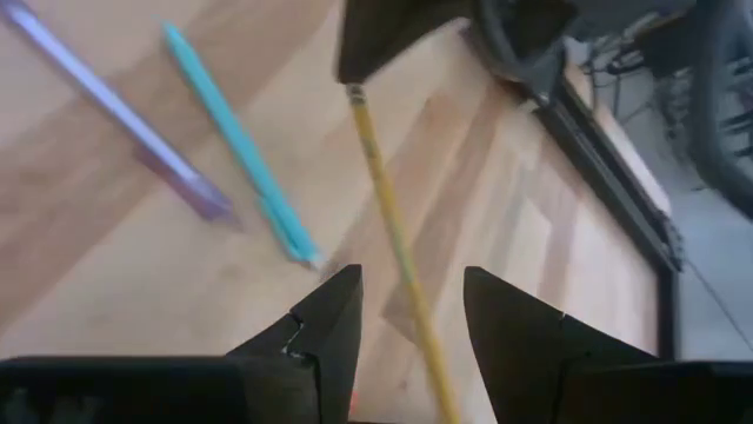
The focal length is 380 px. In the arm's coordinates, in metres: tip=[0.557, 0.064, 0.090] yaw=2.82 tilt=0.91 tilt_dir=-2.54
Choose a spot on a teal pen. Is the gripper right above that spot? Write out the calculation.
Teal pen: at (288, 229)
Where the gripper would land: (271, 304)
Error right in the picture ≈ 0.003 m
Error up in the picture ≈ 0.037 m
Picture right, in the arm's axes = (cos(yaw), sin(yaw)) = (cos(2.82), sin(2.82)) = (-0.949, 0.316)
Picture up, in the arm's axes = (-sin(yaw), cos(yaw)) = (-0.316, -0.949)
Move = error right × picture right + error up × picture up = 0.003 × (-0.949, 0.316) + 0.037 × (-0.316, -0.949) = (-0.015, -0.034) m
Target = tip + move = (0.557, 0.064) + (-0.015, -0.034) = (0.542, 0.030) m
Length of the move = √((-0.015)² + (-0.034)²) = 0.037 m
Lined up (within 0.02 m)? 0.037 ≥ 0.02, so no
